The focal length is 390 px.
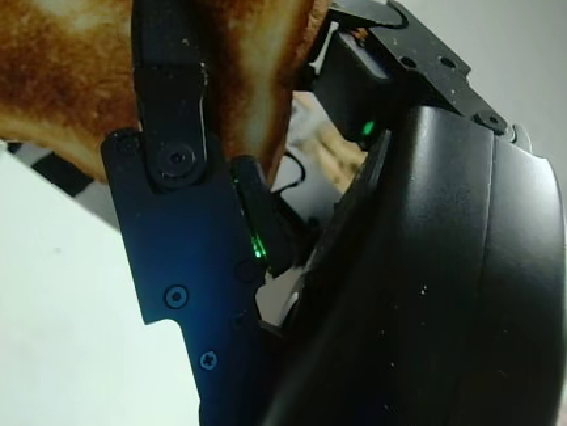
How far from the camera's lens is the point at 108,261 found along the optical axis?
0.50 m

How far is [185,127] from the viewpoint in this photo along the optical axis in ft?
0.25

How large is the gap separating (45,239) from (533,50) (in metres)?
3.42

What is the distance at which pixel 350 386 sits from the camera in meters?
0.06

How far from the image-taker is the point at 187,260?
7.3 cm

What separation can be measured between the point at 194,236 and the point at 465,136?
55 mm

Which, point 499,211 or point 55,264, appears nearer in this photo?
point 499,211

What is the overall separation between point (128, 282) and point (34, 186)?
0.17 metres

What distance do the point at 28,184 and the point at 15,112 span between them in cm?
45.2

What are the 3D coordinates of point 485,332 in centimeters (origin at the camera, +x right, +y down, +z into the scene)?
(2.9, 1.7, 5.7)

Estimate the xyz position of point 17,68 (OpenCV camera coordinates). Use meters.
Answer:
(-0.071, -0.039, 0.105)

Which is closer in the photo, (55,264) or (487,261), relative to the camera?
(487,261)

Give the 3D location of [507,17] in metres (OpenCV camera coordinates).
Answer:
(1.664, -1.450, 2.836)

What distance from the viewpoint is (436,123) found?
75 mm

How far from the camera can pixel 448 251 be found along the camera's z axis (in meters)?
0.06

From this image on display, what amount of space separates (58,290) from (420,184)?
444mm

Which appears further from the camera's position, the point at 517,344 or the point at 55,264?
the point at 55,264

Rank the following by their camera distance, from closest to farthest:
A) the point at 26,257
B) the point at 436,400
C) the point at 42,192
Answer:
the point at 436,400 < the point at 26,257 < the point at 42,192

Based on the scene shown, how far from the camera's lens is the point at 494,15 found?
2.85 meters

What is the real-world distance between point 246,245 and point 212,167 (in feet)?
0.06

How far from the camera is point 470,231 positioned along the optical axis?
6.3cm

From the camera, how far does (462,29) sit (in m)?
2.90

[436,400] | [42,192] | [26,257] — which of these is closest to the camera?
[436,400]
